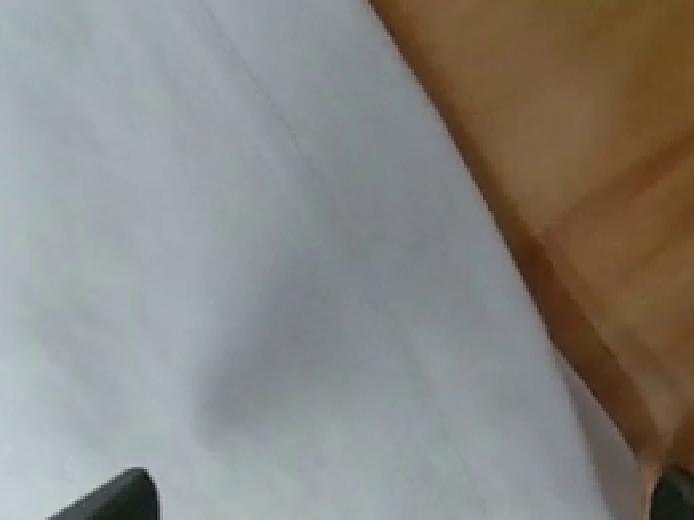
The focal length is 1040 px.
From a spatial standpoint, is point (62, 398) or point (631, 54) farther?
point (62, 398)

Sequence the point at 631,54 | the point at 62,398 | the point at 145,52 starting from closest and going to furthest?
the point at 631,54
the point at 145,52
the point at 62,398

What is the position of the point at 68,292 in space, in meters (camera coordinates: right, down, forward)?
(-0.044, 0.005, 0.167)

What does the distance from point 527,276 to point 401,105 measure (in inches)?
1.09

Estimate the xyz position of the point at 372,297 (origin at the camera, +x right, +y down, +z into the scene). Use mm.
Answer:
(4, 5, 147)

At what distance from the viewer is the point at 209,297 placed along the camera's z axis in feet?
0.515

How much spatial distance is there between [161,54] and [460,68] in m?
0.041

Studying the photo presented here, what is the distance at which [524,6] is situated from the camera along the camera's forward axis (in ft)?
0.395

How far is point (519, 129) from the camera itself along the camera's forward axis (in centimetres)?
12.7

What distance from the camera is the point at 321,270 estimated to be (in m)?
0.147

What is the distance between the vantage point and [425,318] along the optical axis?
145mm

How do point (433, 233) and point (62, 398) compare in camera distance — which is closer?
point (433, 233)

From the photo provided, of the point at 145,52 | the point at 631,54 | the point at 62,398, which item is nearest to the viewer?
the point at 631,54

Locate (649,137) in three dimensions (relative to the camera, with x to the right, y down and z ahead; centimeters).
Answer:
(3.6, -1.4, 12.2)

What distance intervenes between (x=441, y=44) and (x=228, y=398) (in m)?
0.069

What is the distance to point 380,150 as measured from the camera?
0.136m

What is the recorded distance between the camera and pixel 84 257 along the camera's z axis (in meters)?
0.162

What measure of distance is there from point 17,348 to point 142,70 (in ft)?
0.196

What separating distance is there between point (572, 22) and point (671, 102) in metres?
0.015

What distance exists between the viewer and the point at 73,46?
0.476 ft

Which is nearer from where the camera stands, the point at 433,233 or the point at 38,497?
the point at 433,233

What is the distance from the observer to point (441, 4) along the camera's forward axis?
124 mm
